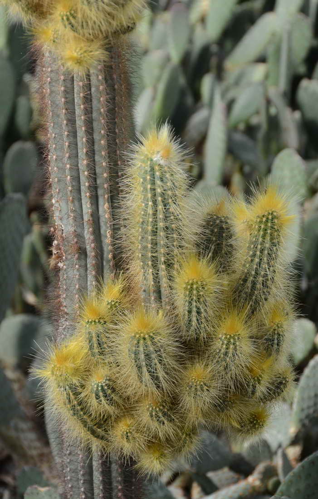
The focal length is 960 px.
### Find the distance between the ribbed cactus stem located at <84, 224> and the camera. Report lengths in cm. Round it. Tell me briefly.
The ribbed cactus stem located at <84, 224> appears at a camera distance of 105 cm.

